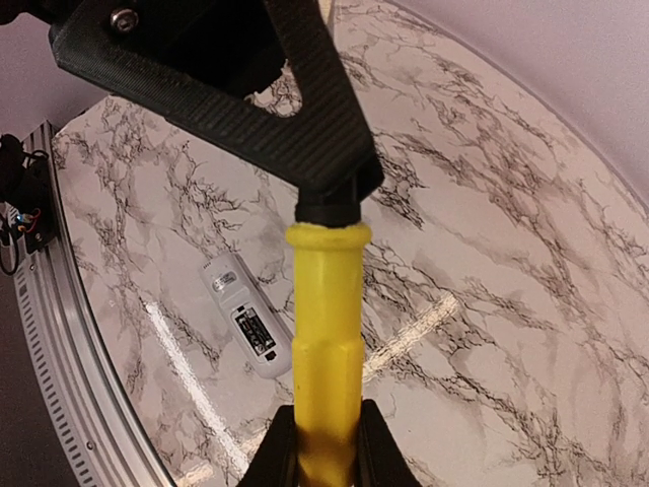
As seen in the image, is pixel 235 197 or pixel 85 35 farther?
pixel 235 197

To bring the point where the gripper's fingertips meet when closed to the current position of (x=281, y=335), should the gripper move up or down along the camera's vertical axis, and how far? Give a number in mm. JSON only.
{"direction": "down", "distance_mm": 41}

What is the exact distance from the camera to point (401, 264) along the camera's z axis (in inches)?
14.44

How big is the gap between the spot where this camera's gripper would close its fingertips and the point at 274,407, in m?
0.25

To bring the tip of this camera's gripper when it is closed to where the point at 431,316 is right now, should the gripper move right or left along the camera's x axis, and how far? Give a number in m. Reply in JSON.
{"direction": "right", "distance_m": 0.116}

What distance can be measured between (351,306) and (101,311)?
0.41 metres

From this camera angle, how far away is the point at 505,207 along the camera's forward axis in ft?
1.26

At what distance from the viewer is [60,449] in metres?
0.30

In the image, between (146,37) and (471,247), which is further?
(471,247)

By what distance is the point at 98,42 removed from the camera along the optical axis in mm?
62

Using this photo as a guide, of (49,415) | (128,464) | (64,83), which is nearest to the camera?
(128,464)

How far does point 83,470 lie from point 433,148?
0.59 meters

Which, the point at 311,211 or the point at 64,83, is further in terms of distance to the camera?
the point at 64,83

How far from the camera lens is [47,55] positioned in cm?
45.0

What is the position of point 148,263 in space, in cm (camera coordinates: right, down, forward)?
(-20.4, 2.7, 39.2)

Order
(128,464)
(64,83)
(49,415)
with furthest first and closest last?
(64,83), (49,415), (128,464)

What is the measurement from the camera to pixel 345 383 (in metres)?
0.07

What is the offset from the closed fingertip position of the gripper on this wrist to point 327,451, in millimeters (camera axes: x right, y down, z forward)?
(0, 1, -19)

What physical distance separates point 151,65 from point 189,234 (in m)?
0.36

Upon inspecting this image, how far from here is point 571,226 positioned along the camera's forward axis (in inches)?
14.33

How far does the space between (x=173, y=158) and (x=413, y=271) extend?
0.35 meters

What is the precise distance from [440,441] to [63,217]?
0.58 metres

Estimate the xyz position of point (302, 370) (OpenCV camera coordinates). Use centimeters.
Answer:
(-0.3, 2.9, 7.6)

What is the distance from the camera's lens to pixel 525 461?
0.873ft

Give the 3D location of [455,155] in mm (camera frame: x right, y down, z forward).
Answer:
(179, -110, 418)

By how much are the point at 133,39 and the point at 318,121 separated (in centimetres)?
5.2

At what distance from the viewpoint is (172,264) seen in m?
0.39
